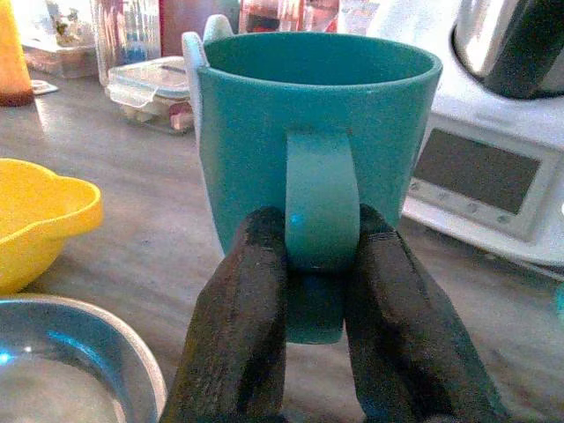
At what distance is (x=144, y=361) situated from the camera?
0.156m

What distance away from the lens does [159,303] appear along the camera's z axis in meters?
0.219

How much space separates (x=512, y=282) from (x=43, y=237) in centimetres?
33.2

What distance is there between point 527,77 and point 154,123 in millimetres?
396

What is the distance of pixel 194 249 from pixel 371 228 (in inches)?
8.27

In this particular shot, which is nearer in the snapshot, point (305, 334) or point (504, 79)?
point (305, 334)

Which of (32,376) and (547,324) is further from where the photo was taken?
(547,324)

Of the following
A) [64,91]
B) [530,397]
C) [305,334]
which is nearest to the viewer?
[305,334]

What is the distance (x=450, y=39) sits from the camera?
14.03 inches

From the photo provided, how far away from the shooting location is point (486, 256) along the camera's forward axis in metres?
0.312

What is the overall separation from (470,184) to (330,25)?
338 millimetres

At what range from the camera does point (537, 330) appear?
247mm

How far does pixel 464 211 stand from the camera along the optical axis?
0.300 metres

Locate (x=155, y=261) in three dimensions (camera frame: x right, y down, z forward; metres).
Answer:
(-0.089, 0.039, 0.252)

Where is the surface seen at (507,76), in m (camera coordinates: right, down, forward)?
(0.194, -0.111, 0.305)

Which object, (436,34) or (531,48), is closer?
(531,48)

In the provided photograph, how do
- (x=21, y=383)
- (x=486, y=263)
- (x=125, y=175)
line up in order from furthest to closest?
(x=125, y=175) > (x=486, y=263) > (x=21, y=383)

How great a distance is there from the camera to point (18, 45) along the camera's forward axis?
1.430ft

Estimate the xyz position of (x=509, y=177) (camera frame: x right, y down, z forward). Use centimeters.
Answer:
(19.0, -2.3, 29.6)

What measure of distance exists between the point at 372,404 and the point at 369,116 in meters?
0.064

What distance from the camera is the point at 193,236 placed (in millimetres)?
281

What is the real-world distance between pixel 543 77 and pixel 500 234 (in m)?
0.134

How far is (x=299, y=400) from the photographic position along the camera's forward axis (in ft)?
0.596
